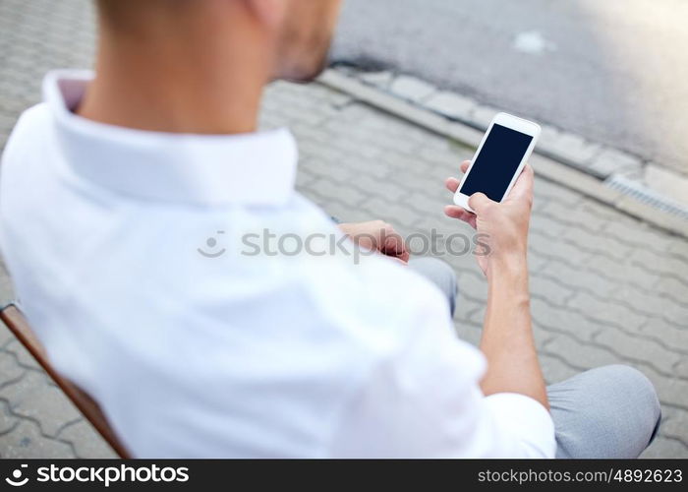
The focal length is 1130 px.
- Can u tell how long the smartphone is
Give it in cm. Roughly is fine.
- 13 centimetres
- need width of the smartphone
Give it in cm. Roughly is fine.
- 6 centimetres
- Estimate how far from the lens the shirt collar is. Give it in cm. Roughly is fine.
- 85 centimetres
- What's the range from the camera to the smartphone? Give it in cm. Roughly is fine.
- 141 centimetres
